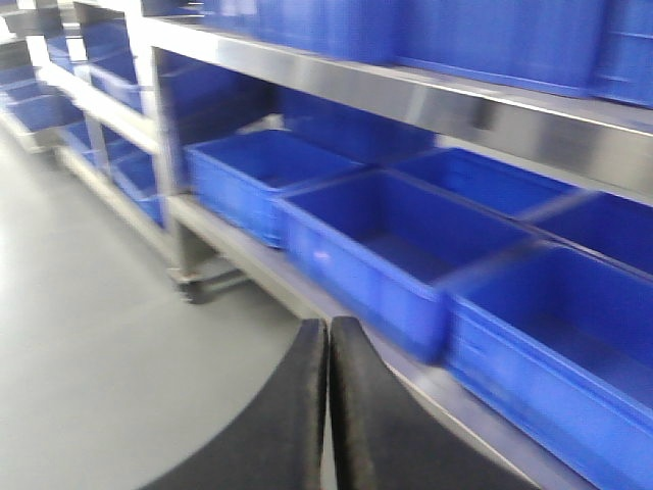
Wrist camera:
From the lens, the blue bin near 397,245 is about 1.28 metres away.
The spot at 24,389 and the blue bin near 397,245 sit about 1.07 metres from each other.
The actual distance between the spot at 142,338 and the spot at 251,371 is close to 0.38 metres.
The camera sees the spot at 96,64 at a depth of 1.87 metres.
